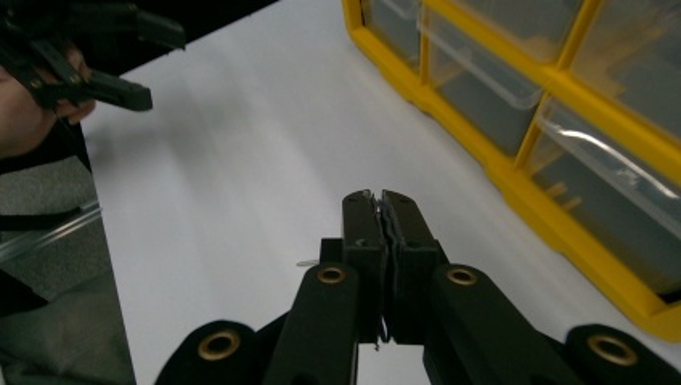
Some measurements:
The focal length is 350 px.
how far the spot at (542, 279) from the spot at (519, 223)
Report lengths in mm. 46 millimeters
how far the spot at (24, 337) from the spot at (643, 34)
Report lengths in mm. 557 millimeters
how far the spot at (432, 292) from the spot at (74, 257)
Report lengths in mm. 1391 millimeters
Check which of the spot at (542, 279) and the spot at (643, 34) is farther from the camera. The spot at (542, 279)
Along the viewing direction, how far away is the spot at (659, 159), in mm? 159 millimeters
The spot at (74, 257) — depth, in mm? 1127 millimeters
